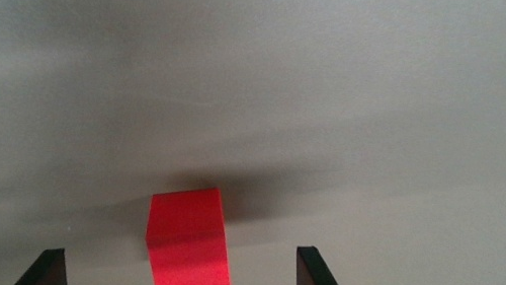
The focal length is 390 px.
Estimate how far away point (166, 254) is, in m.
0.17
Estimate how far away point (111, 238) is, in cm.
20.9
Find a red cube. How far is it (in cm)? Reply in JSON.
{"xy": [187, 242], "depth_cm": 17.2}
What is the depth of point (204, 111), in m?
0.19
